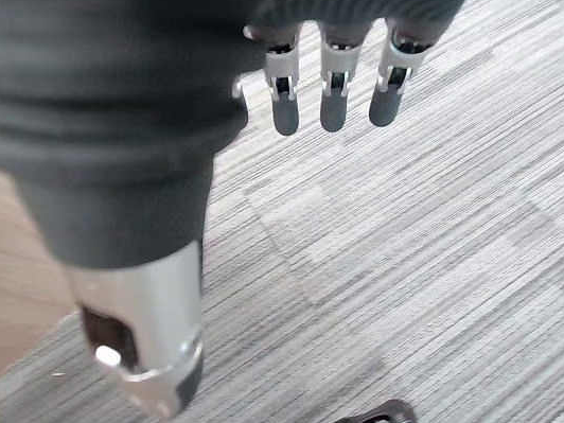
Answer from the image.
So is the spot at 462,221 further from the camera than 110 cm, would you say? True or false? Answer: false
Of the spot at 263,384 and the spot at 394,14, which is a longer way from the camera? Answer: the spot at 263,384
Of the spot at 388,228 and the spot at 267,413, which is a longer way from the camera? Answer: the spot at 388,228
Guess how far the spot at 425,164 is from the lens. Answer: 64.8 cm
